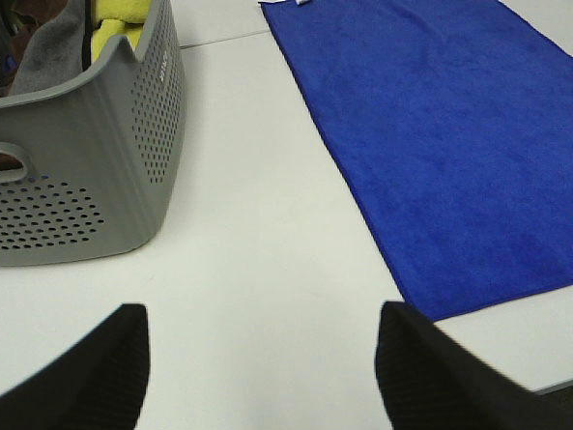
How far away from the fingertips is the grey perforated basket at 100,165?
28.0 centimetres

